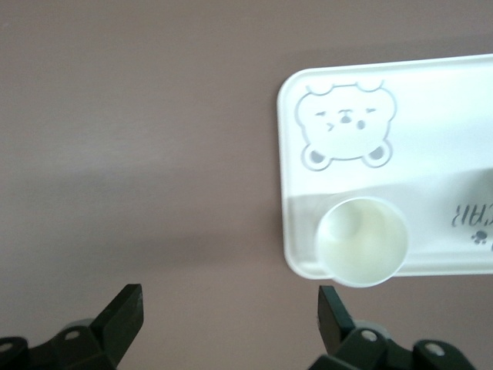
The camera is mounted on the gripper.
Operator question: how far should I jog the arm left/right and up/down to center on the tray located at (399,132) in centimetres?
Right: 16.6 cm and up: 10.7 cm.
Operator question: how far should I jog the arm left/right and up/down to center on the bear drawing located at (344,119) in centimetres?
Right: 11.0 cm and up: 12.0 cm.
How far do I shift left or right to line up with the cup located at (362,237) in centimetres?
Right: 13.4 cm.
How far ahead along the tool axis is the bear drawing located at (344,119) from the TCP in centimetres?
Approx. 15.8 cm.
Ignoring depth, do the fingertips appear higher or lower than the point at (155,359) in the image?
Higher.
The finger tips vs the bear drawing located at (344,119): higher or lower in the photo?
Lower.
